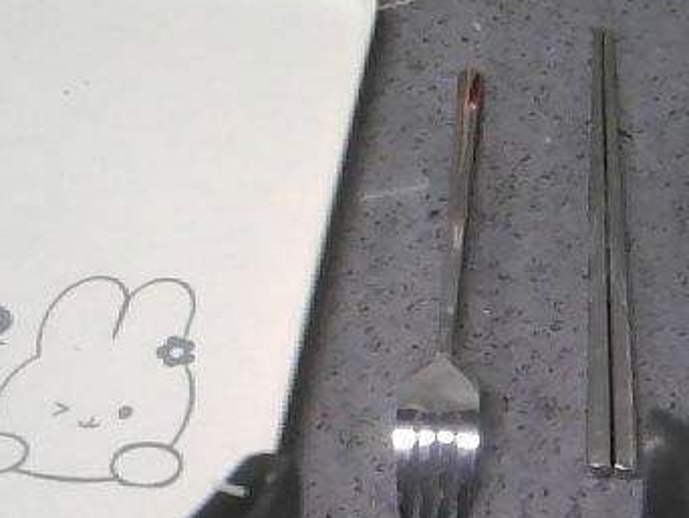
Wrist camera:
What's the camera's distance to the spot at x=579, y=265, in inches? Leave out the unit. 13
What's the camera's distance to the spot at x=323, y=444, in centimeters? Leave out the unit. 29
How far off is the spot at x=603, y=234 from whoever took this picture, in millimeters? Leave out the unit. 323
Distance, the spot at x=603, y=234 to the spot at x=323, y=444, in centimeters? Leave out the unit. 11
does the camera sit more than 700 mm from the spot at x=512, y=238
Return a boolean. False
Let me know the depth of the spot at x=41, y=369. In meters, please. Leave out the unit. 0.32
